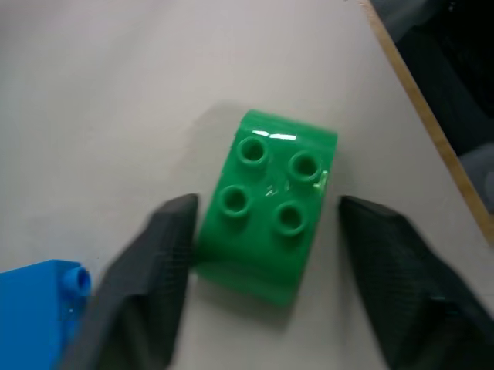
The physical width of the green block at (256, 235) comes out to 3.0 centimetres.
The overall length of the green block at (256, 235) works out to 5.4 centimetres.
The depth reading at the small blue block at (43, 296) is 8.6 centimetres.
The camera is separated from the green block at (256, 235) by 8.2 centimetres.
